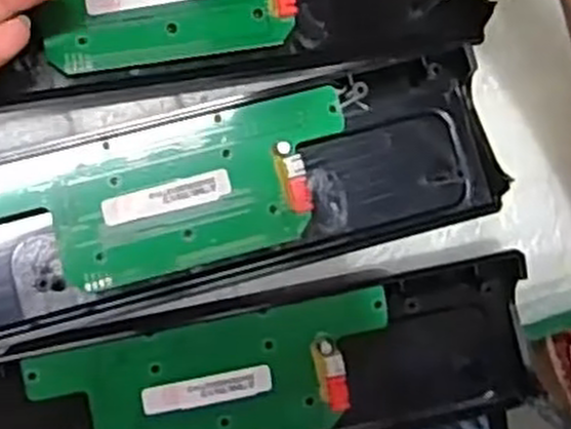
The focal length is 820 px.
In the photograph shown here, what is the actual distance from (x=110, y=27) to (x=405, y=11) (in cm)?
11.8

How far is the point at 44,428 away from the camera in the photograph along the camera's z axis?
0.31 m

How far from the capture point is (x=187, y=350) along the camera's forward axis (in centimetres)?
31.4

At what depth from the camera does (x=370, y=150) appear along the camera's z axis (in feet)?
1.08

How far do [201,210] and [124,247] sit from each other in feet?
0.10

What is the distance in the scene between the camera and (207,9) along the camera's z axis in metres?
0.31

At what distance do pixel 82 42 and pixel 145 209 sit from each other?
6.7 centimetres

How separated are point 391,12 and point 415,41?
0.01 metres

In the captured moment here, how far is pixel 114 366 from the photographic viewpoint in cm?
30.7

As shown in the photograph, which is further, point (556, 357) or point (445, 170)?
point (556, 357)

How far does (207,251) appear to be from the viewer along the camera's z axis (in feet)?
1.02

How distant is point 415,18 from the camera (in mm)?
327

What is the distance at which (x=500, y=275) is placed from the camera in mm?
339

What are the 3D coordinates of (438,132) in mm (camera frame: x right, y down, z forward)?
(61, -33, 333)

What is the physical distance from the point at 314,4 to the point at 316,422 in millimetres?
163

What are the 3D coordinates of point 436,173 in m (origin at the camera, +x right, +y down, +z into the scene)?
(0.060, -0.017, 0.333)

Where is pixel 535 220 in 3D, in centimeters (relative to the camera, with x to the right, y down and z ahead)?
(10.2, 0.2, 34.6)

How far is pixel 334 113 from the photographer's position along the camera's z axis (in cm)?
32.0

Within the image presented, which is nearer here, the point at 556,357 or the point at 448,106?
the point at 448,106

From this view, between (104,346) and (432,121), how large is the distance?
0.16 metres
